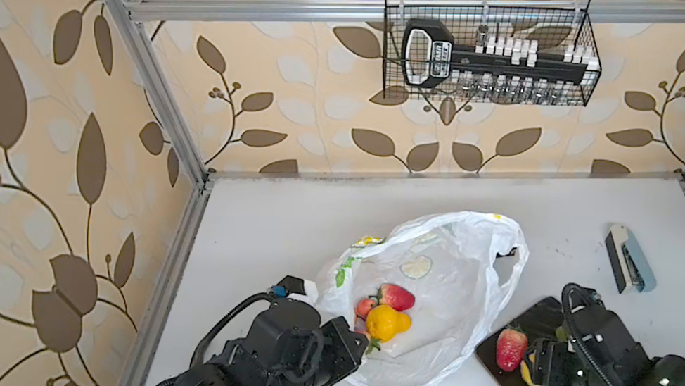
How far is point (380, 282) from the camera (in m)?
1.019
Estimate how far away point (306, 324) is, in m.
0.523
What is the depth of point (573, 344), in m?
0.630
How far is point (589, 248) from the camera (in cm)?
109.6
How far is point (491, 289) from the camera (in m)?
0.752
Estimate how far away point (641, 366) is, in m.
0.614
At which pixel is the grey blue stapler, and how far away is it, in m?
(625, 256), 1.044 m
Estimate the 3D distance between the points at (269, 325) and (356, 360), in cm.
14.6
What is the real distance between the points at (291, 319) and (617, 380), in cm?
37.8
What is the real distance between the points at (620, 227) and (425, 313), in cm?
45.1
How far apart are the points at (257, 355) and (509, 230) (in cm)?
41.5
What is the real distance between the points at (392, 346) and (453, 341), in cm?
14.5
